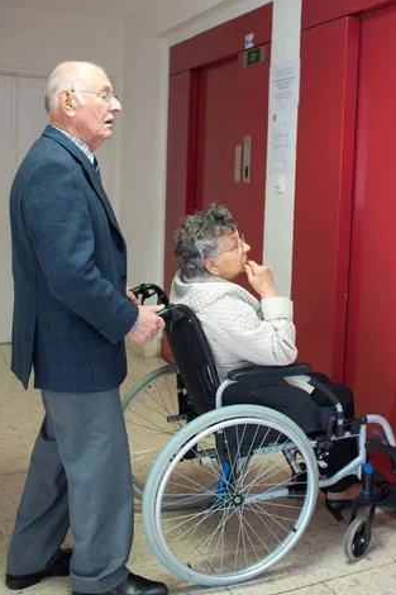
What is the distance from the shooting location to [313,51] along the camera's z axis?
9.39ft

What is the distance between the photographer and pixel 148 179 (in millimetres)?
4583

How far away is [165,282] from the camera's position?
4496 mm

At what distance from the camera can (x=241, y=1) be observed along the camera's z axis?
3416 mm

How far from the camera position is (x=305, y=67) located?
293 centimetres

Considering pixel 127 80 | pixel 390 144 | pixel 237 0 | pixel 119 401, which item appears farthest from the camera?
pixel 127 80

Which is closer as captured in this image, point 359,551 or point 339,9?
point 359,551

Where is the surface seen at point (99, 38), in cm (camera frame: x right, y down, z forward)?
(-71, -186, 491)

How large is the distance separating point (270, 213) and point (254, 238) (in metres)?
0.20

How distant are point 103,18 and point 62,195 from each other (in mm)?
3668

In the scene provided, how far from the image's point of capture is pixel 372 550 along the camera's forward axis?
7.53 ft

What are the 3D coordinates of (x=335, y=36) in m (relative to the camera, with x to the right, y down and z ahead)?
(0.55, -1.04, 2.70)

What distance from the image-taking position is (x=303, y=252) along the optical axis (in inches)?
118

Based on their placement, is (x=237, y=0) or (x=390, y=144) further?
(x=237, y=0)

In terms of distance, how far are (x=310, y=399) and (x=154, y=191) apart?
8.79 feet

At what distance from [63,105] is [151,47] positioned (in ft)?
9.44

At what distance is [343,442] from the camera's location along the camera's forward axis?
2.31m

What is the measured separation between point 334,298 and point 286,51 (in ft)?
3.75

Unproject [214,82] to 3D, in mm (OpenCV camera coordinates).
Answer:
(93, -1218, 3887)

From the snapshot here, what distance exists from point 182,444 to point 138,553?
1.81 ft

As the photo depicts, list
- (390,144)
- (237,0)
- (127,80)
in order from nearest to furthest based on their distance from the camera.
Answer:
(390,144) < (237,0) < (127,80)

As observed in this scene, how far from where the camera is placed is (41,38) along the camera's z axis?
4766 millimetres
